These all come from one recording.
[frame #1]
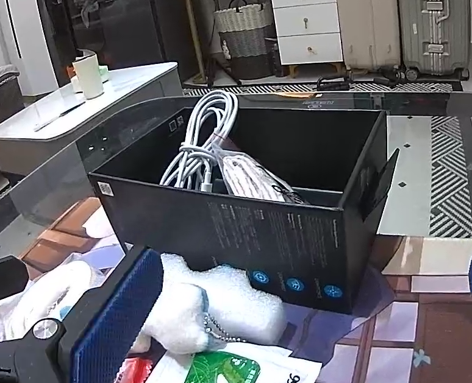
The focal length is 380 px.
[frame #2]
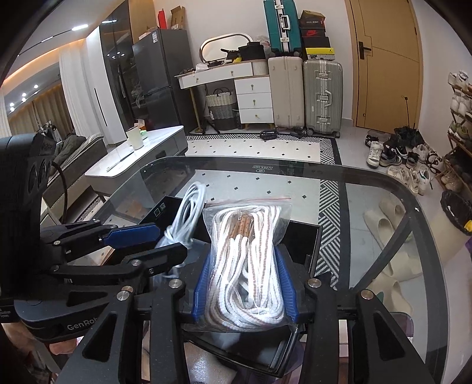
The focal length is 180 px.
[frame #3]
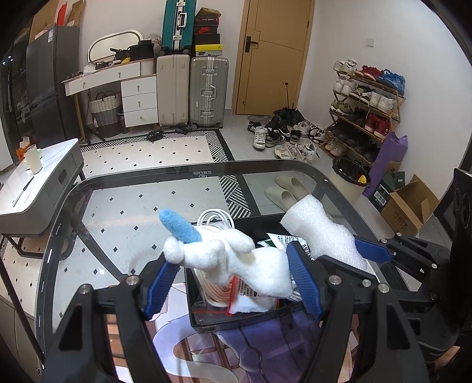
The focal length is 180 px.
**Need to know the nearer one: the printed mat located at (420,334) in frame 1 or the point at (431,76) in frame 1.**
the printed mat located at (420,334) in frame 1

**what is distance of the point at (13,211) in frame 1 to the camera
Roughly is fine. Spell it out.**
seventeen inches

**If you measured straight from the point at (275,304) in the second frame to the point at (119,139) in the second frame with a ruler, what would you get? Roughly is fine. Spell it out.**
one hundred thirty-four inches

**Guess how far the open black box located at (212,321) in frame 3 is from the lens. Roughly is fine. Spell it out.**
five inches

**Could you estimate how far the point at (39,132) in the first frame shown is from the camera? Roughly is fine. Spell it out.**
thirty-eight inches

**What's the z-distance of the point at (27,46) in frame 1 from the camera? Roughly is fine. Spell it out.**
one hundred eight inches

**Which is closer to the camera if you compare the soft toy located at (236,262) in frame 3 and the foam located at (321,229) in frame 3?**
the soft toy

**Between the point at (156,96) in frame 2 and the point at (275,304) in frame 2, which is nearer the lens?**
the point at (275,304) in frame 2

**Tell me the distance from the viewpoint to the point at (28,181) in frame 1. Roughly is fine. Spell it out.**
nineteen inches

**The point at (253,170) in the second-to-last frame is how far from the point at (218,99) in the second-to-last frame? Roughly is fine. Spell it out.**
sixty-three inches

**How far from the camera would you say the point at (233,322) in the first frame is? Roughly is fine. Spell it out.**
seven inches

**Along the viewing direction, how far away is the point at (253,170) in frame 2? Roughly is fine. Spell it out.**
fifteen inches

